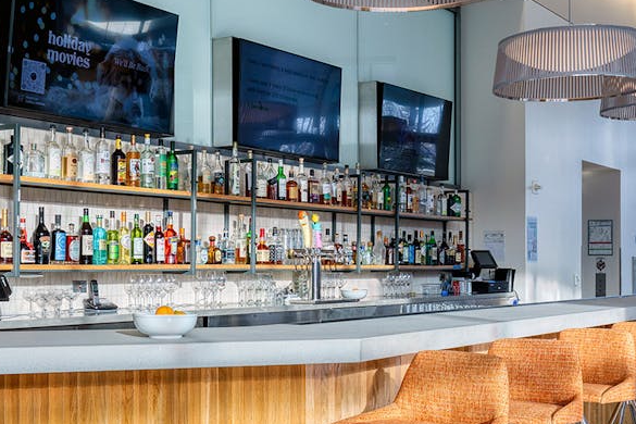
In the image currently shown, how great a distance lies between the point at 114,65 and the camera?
542cm

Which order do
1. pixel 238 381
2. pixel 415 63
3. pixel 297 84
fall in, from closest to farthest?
pixel 238 381 < pixel 297 84 < pixel 415 63

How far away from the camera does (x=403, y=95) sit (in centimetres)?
831

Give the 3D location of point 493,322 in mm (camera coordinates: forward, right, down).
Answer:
(4095, 755, 482)

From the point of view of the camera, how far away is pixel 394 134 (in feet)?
26.7

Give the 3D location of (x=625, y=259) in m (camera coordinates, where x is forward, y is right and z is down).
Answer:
(11.20, 3.56, 0.57)

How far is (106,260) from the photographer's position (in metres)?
5.37

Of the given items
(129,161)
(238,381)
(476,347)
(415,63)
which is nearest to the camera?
(238,381)

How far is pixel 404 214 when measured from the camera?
8256mm

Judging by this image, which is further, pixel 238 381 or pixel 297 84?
pixel 297 84

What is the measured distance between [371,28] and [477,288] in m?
2.53

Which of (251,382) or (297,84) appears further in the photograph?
(297,84)

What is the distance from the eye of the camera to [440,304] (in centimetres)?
719

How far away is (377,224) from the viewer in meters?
8.31

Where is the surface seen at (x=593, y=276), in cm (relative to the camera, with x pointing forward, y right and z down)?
(1123, 321, 78)

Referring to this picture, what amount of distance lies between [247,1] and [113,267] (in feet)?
8.18

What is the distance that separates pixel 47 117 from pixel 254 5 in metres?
2.35

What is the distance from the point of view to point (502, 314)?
15.4 feet

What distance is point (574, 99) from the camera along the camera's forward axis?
5.34 m

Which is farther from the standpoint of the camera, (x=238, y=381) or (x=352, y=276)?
(x=352, y=276)

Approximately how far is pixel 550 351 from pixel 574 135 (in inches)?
273

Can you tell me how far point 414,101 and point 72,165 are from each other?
400cm

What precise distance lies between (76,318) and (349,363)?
2.10 metres
